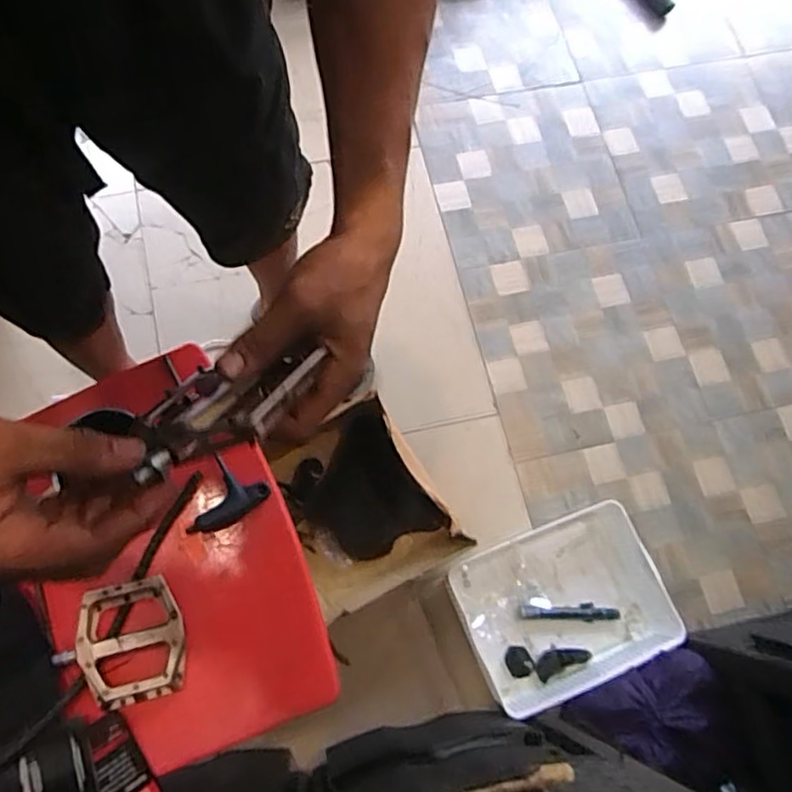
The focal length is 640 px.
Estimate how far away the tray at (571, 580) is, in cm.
108.7
